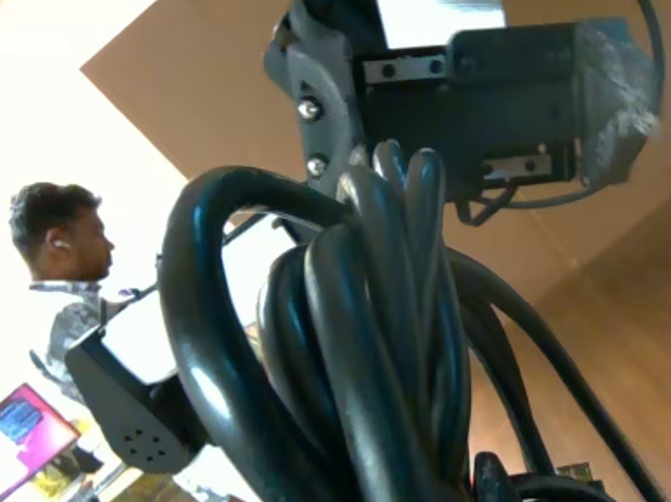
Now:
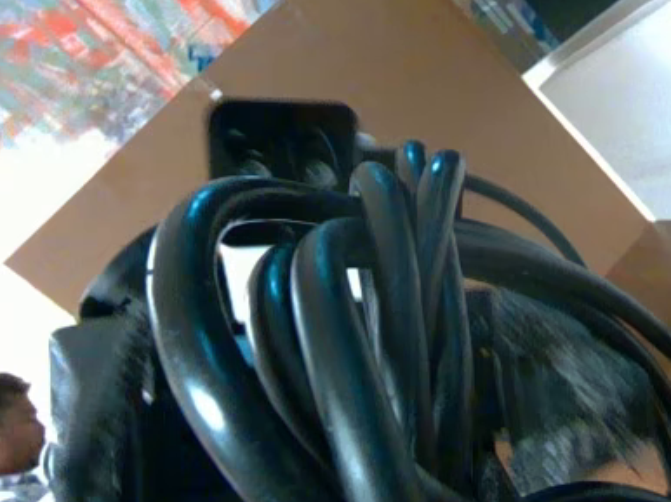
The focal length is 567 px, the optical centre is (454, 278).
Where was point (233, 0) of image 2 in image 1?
out of view
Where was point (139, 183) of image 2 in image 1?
[220, 1]
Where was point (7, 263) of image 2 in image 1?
[84, 69]
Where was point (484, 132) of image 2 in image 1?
out of view
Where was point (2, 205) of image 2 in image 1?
[70, 14]
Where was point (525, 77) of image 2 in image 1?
out of view
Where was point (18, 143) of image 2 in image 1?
out of view
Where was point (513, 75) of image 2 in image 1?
out of view
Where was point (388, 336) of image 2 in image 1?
on the gripper
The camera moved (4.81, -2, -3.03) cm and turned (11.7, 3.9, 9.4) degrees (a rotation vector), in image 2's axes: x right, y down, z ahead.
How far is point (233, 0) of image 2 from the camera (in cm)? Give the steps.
Match in image 1: out of view, so can't triangulate
Estimated depth ≈ 249.9 cm
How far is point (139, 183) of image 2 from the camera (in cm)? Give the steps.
Match in image 1: (220, 1)
Lens distortion: small
With the camera's turn undone = (220, 1) rotated by (-11.7, -3.9, -9.4) degrees = (159, 168)
Disparity in x = 159 − 139 = 20 px
Pixels from centre = 159 − 454 = -295 px
Depth = (focal length × move right − pixels from centre × move ahead) / disparity = (567 × 4.81 − (-295) × (-3.03)) / 20 = (2727.27 − 893.85) / 20 = 1833.42 / 20 = 91.7 cm
